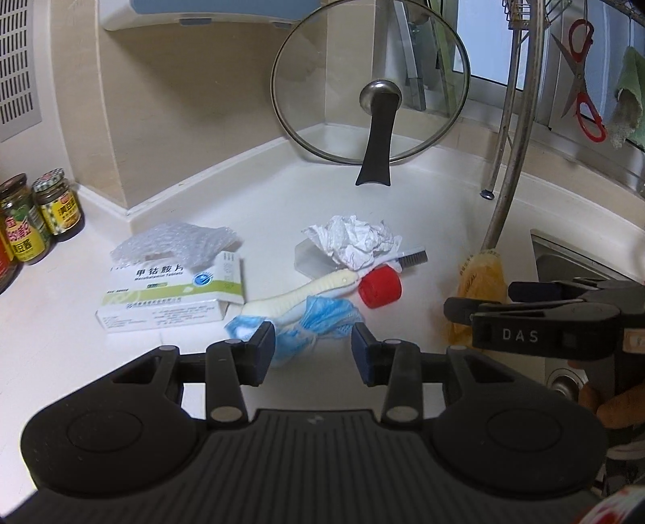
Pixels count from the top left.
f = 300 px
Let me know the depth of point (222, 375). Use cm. The depth is 7.8 centimeters.
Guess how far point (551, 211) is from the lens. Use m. 0.445 meters from the camera.
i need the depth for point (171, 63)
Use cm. Looks like 26.1 centimeters.
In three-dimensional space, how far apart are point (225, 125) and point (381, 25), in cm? About 38.2 centimeters, straight-line.
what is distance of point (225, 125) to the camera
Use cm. 37.7 centimeters.
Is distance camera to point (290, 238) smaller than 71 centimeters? yes
